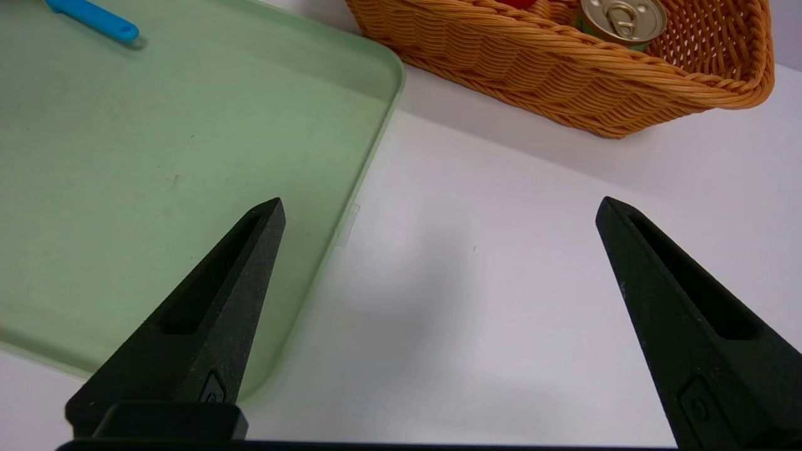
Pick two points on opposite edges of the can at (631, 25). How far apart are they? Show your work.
True size ≈ 6.6 cm
Opposite edges: (575, 25), (666, 25)
Size in the image = 666 - 575 = 91 px
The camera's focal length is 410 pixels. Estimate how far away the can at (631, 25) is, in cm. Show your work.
Distance from the camera = focal length × true size / size in the image = 410 × 6.6 / 91 = 29.7 cm
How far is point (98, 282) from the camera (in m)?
0.22
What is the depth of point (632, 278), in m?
0.10
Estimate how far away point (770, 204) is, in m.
0.31
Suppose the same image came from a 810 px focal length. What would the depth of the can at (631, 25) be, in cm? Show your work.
Distance from the camera = focal length × true size / size in the image = 810 × 6.6 / 91 = 58.7 cm
